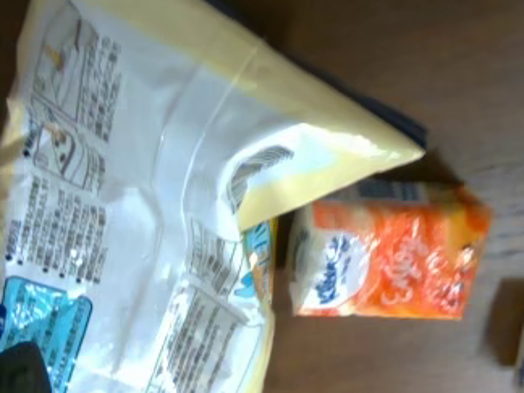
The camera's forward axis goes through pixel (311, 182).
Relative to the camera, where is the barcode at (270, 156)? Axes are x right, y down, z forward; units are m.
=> [-0.011, -0.008, 0.152]
